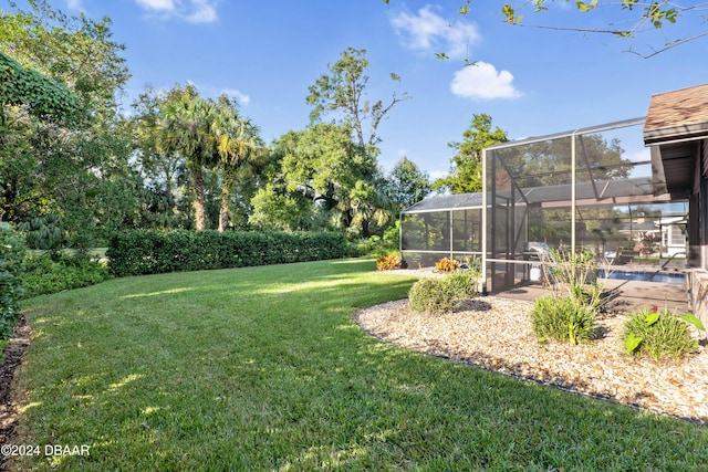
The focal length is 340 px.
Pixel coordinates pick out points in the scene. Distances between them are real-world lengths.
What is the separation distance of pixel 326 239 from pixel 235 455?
16066 mm

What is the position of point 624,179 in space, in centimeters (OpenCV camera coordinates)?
(512, -107, 636)

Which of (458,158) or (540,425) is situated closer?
(540,425)

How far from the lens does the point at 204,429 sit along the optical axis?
2.29 m

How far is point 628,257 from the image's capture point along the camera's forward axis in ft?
19.4

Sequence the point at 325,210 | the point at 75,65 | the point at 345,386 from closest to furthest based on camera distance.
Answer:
the point at 345,386 → the point at 75,65 → the point at 325,210

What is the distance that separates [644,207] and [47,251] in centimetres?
1465

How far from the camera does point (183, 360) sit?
3.54m

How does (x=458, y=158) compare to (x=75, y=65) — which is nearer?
(x=75, y=65)

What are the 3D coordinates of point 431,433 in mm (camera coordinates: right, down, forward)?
(506, 1284, 2176)

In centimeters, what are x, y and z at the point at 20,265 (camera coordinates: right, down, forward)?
(-345, 31, 347)

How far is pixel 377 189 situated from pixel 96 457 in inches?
848

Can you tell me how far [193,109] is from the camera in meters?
14.5

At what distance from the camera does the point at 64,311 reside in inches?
227

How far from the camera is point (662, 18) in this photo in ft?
8.32

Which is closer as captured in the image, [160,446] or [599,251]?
[160,446]

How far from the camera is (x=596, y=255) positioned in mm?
5797

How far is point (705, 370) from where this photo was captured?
119 inches

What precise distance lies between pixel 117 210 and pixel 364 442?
36.4ft

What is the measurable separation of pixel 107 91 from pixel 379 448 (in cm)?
1353

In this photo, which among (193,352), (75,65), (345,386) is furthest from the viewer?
(75,65)

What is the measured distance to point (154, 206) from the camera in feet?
66.3

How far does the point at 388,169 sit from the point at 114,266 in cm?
2054
